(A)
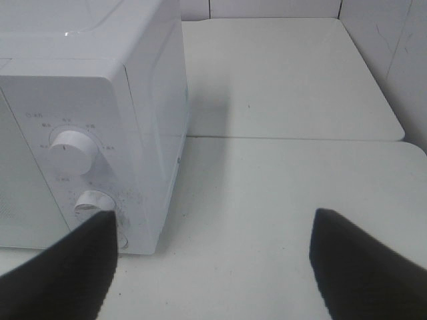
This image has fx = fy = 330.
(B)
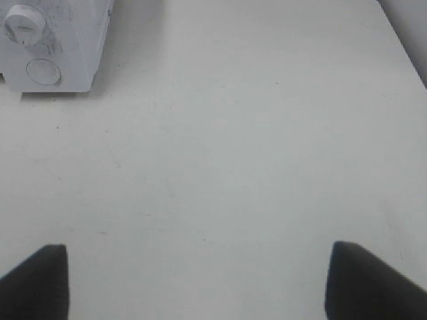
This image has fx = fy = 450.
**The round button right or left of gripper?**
left

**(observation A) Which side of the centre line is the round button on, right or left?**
left

